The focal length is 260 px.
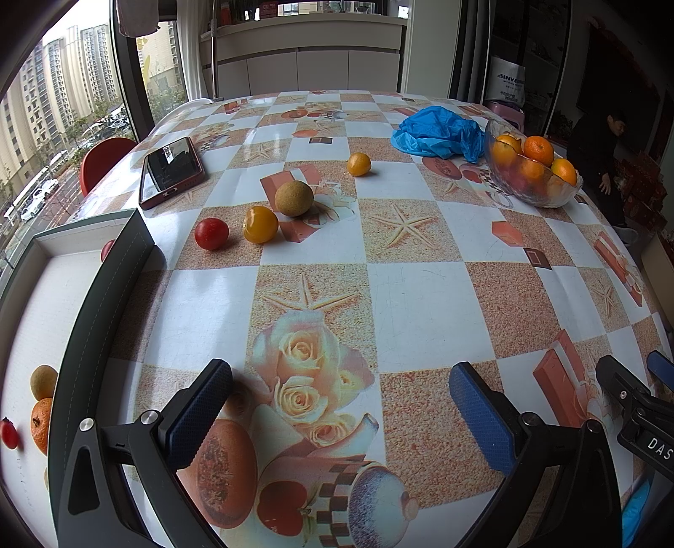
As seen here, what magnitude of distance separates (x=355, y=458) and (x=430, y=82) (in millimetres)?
1576

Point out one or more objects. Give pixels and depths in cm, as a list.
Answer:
- crumpled blue plastic bag (438, 133): 22.6 cm
- brown kiwi (294, 198): 15.8 cm
- small orange (359, 164): 19.7 cm
- red case (169, 170): 21.8 cm
- yellow-orange fruit (260, 224): 14.5 cm
- red tomato (212, 233): 14.5 cm

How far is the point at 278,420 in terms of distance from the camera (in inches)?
3.89

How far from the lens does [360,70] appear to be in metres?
1.063

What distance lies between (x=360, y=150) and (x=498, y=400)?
0.250 metres

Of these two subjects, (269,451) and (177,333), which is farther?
(177,333)

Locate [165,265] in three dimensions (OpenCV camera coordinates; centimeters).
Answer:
(-11.9, -1.6, 14.8)

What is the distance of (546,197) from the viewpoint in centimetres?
18.2

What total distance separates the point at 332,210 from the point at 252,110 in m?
0.345

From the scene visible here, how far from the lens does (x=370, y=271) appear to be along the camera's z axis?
0.147 meters

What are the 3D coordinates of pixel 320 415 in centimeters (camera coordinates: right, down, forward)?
(-0.8, 5.4, 10.1)

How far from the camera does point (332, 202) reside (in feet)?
0.603

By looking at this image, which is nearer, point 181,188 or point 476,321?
point 476,321

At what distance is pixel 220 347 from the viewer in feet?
0.385

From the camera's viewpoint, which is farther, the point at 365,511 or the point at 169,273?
the point at 169,273

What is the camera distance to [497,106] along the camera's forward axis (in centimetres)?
104.2

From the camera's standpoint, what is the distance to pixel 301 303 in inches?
5.25

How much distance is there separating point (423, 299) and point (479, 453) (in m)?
0.085
